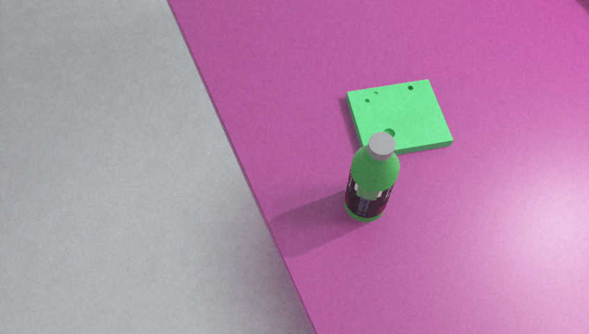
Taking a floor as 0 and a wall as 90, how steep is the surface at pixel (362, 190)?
~90 degrees
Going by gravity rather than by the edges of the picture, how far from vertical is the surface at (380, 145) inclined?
~90 degrees
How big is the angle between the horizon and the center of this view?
~61 degrees
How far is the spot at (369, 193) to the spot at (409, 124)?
~184 mm
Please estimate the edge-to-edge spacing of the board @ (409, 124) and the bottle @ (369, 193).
~40 mm
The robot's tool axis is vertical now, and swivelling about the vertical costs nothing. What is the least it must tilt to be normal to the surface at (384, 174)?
~63 degrees
